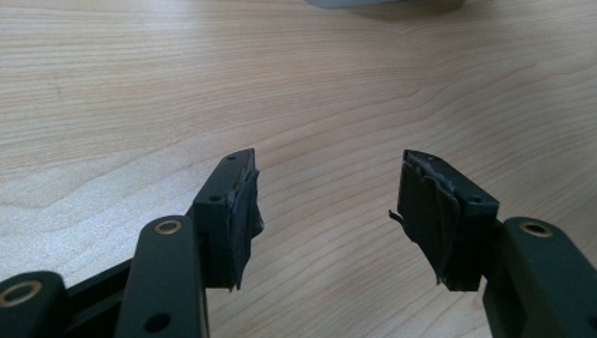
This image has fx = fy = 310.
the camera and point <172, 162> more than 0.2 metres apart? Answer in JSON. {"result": false}
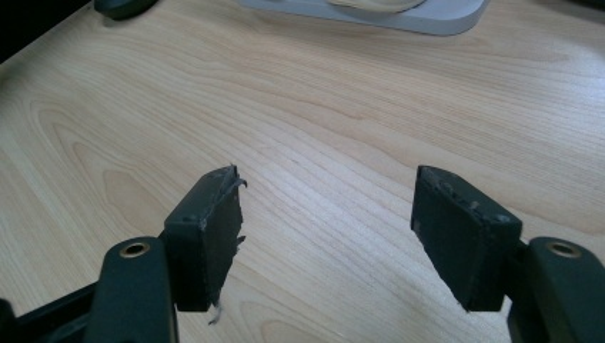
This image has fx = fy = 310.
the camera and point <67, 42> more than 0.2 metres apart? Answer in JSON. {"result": true}
